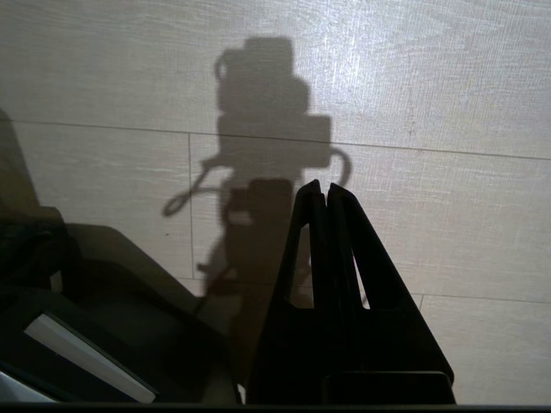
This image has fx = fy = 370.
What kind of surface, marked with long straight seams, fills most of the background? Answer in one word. Floor
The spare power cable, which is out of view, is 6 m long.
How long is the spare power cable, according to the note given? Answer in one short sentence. The spare power cable is 6 m long.
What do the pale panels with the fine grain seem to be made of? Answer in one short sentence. They seem to be made of wood or a wood-look laminate.
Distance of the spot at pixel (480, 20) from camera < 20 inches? Yes.
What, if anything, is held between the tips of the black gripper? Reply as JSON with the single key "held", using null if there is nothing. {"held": null}
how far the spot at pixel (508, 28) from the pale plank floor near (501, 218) 8.7 inches.
